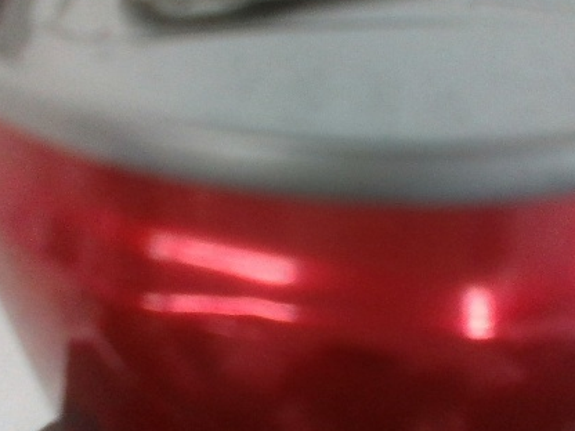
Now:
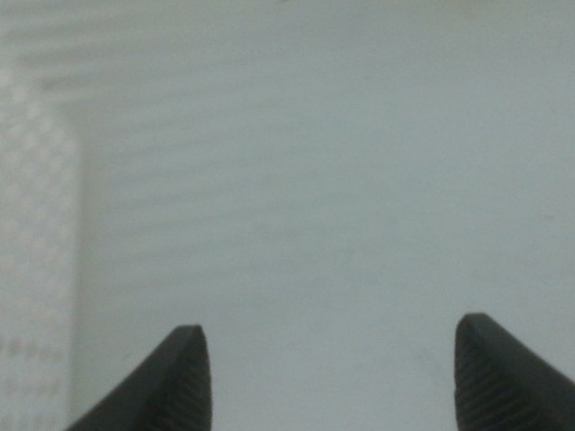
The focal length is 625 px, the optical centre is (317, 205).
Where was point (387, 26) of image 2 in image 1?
out of view
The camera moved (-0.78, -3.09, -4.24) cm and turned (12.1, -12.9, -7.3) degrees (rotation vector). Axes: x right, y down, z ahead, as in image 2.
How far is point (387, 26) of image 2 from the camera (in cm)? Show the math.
In image 1: out of view, so can't triangulate
Estimated depth: about 40.0 cm
